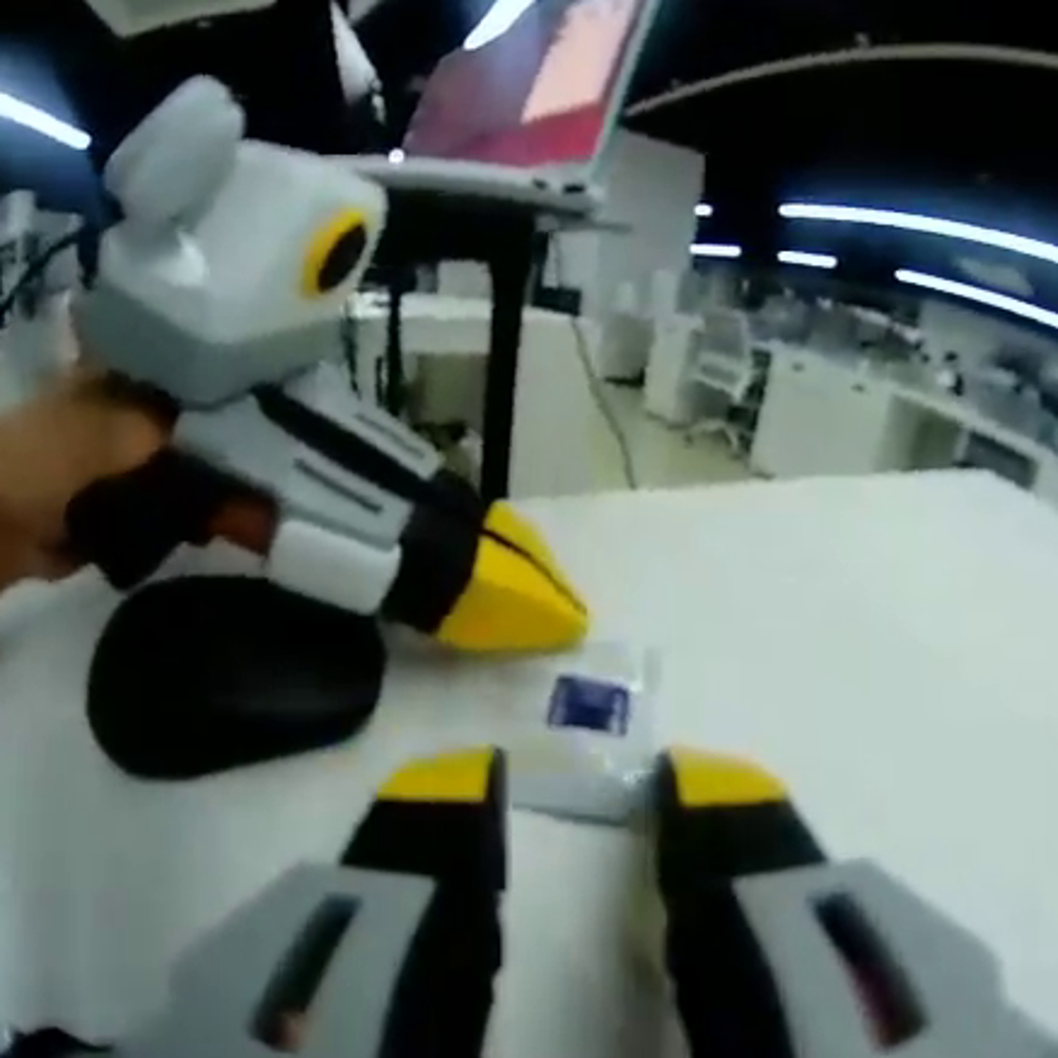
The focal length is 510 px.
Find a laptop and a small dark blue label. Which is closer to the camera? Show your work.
Laptop: pixel (518, 112), depth ≈ 30.8 cm
Small dark blue label: pixel (585, 704), depth ≈ 15.6 cm
Depths: 15.6 < 30.8
Closer: small dark blue label
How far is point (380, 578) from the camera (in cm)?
12.3
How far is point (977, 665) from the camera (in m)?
0.191
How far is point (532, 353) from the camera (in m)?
1.694
